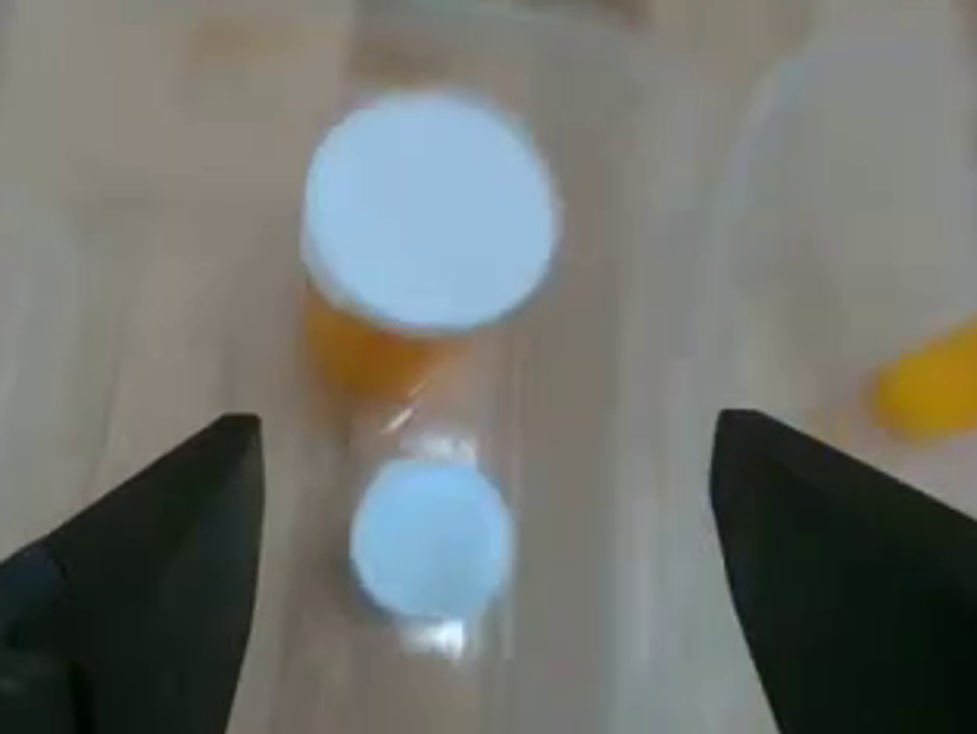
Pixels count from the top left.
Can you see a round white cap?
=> Yes.
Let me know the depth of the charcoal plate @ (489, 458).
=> Not in view.
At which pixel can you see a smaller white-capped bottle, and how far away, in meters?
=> (432, 538), 0.159 metres
